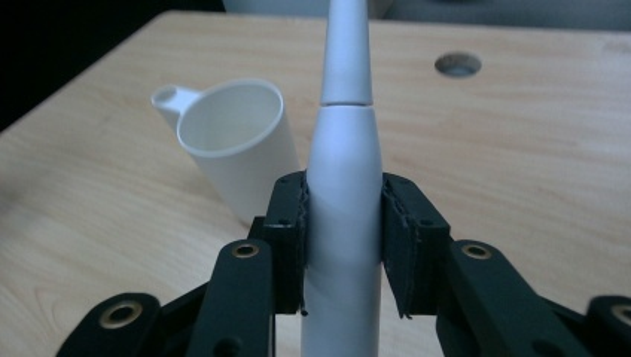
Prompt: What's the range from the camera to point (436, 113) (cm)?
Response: About 32.1 centimeters.

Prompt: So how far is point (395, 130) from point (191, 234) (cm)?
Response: About 21.4 centimeters.

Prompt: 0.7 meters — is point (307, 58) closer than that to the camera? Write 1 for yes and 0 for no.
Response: 1

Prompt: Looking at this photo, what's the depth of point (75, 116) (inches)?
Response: About 17.4 inches.

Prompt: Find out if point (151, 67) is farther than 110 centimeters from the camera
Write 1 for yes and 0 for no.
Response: 0

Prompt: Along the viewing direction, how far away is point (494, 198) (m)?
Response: About 0.252 meters.

